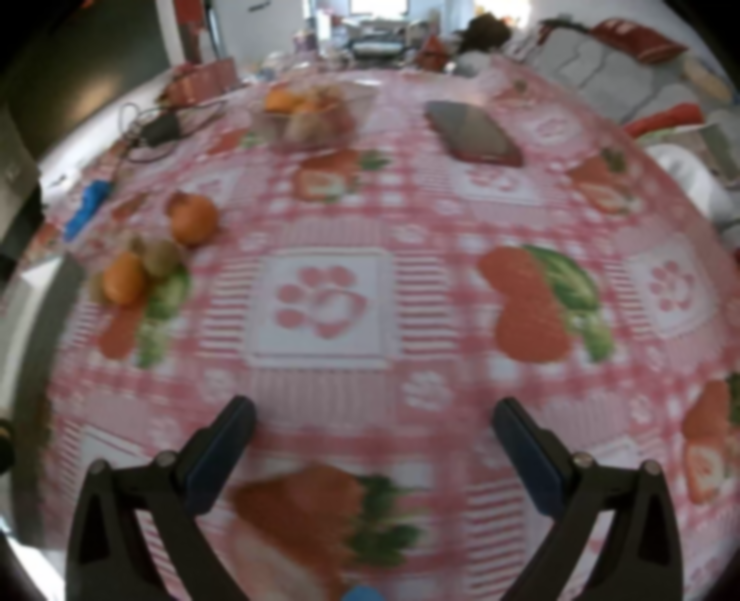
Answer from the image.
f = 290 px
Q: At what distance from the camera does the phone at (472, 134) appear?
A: roughly 9.0 inches
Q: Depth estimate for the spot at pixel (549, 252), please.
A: roughly 6.2 inches
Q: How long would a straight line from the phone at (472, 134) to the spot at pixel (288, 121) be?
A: roughly 6.9 inches
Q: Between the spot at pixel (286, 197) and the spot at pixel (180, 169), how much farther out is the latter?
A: roughly 2.0 inches
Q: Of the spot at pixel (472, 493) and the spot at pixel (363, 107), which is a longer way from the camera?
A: the spot at pixel (363, 107)
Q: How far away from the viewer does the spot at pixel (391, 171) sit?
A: roughly 8.0 inches
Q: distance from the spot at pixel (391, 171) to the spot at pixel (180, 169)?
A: roughly 9.6 inches
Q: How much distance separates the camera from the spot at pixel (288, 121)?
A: roughly 7.7 inches
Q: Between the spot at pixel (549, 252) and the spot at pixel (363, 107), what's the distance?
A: roughly 7.6 inches
